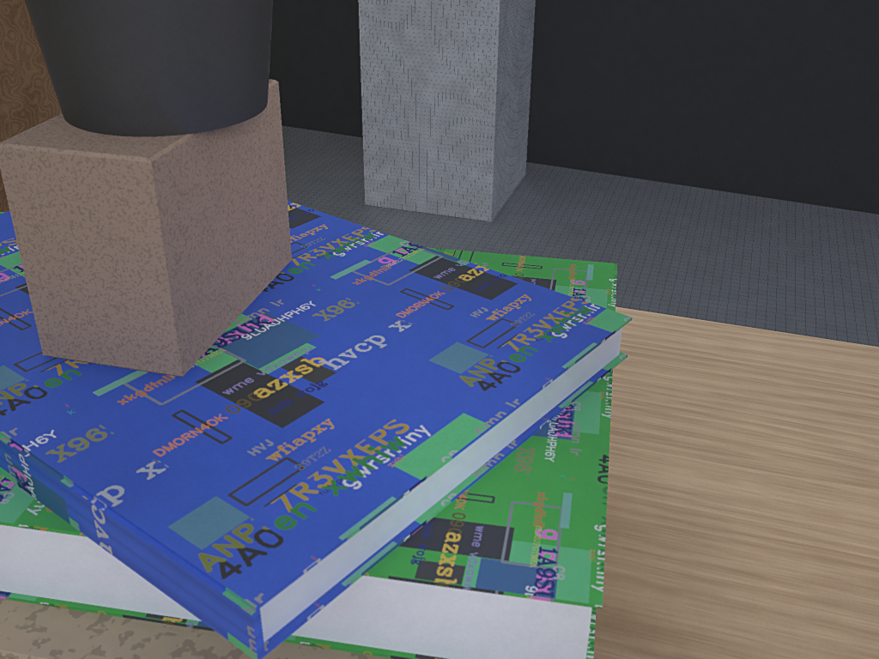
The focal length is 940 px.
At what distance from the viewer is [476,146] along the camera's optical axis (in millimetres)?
2857

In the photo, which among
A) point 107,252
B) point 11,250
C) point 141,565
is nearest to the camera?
point 141,565

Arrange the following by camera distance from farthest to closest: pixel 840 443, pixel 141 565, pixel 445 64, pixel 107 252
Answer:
pixel 445 64
pixel 840 443
pixel 107 252
pixel 141 565

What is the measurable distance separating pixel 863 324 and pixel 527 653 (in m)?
2.437

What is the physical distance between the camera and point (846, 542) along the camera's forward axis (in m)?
0.366

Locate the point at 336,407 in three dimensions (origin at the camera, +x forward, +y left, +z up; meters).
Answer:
(0.234, 0.025, -0.019)

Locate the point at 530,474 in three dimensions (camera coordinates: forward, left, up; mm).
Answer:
(233, -22, -36)

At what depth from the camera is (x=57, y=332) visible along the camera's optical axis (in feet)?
0.813

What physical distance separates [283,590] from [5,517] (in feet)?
0.255

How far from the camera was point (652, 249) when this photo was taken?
279.6 centimetres

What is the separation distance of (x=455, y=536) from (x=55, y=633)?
0.097m

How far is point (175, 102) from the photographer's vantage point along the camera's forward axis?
0.226 meters

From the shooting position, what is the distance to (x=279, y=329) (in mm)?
268

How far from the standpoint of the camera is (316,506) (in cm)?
20.1

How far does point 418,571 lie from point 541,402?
65mm

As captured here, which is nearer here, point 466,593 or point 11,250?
point 466,593

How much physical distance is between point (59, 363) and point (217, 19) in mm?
100

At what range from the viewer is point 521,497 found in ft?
0.740

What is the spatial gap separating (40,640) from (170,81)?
0.440 ft

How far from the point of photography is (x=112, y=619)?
224 millimetres

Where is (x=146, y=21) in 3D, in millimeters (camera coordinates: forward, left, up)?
(213, 66, 70)

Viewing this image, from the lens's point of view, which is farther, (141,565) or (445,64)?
(445,64)
